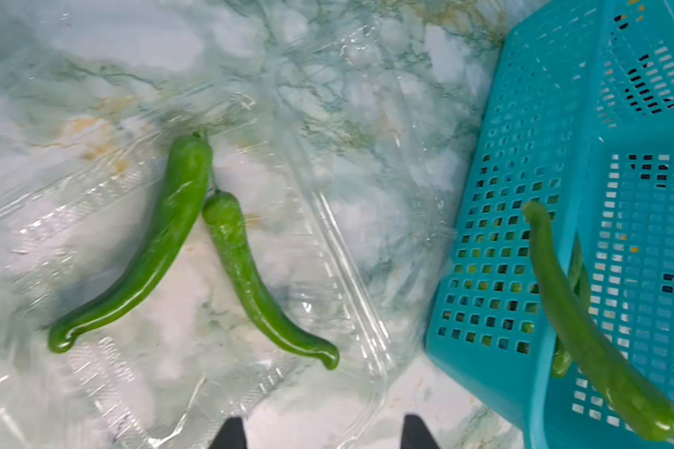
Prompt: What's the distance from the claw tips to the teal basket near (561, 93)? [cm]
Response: approximately 29.1 centimeters

